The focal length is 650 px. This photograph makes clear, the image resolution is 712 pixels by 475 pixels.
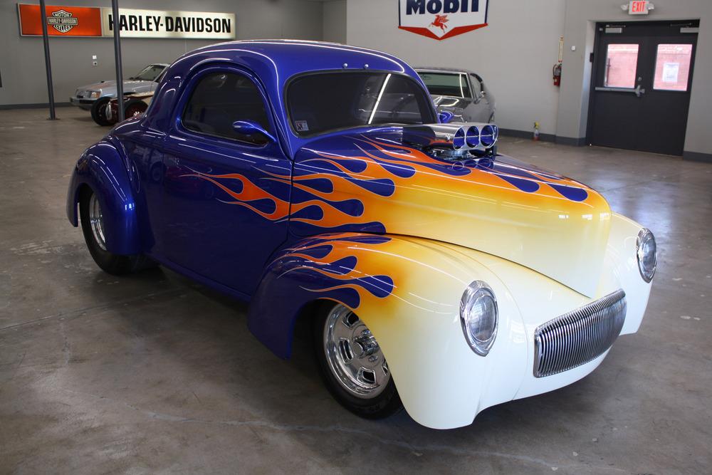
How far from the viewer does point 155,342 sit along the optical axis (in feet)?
12.3

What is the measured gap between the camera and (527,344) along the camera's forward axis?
2.62m

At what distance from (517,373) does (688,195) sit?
6519 mm

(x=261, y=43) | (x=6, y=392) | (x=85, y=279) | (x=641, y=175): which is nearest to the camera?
(x=6, y=392)

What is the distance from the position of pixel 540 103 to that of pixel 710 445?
37.7 feet

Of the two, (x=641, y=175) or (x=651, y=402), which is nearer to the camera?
(x=651, y=402)

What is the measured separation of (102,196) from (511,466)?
3103 mm

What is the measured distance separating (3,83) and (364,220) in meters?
17.8

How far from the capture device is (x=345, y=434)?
112 inches

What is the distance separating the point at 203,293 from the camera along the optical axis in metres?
4.52

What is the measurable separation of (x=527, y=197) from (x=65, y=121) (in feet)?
48.6

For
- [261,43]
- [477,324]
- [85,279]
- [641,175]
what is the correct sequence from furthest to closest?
[641,175] > [85,279] > [261,43] > [477,324]

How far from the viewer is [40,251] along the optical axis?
5.39m

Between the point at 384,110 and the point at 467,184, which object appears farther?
the point at 384,110

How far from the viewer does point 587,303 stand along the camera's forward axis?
2867mm

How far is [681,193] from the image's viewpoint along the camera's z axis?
8.16 metres

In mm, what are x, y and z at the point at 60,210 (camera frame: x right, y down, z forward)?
(-3088, -283, 6770)

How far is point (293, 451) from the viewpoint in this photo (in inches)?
107

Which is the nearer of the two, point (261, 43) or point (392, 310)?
point (392, 310)

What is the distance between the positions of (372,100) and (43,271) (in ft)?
9.47

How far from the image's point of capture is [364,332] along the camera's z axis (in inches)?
113

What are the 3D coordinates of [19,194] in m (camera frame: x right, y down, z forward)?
(-3.89, -0.50, 7.48)

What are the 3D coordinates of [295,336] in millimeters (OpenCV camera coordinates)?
(-349, 573, 3748)
